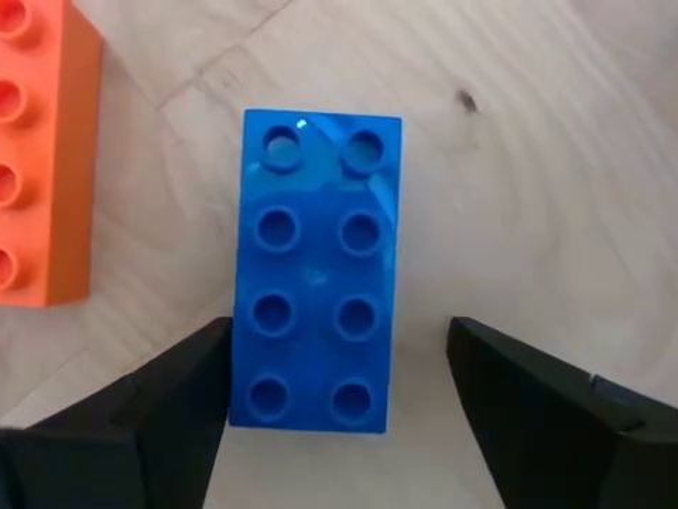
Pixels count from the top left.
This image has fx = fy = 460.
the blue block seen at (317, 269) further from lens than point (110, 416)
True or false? True
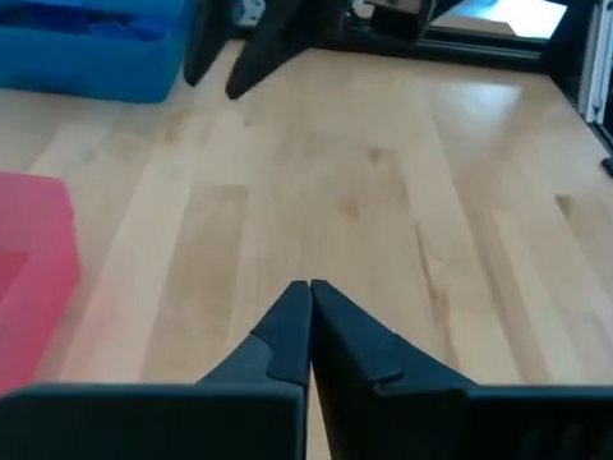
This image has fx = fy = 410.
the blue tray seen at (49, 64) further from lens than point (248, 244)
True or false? True
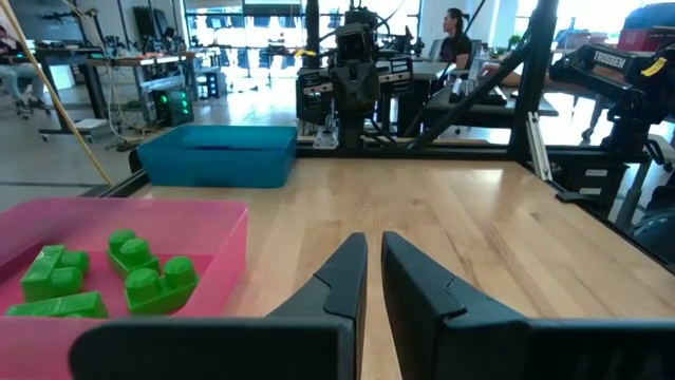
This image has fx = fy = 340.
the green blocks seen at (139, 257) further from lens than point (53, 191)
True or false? False
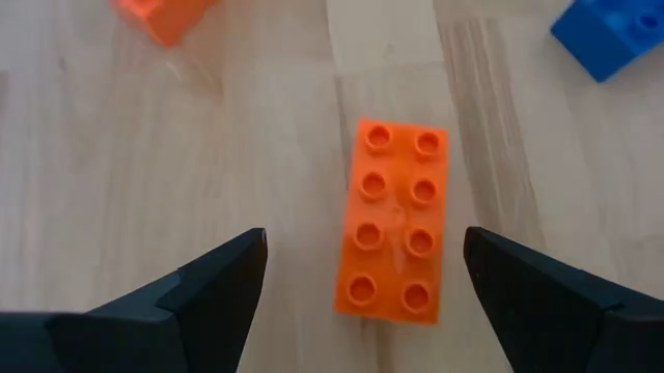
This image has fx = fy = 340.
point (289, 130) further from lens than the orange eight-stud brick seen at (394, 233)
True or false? True
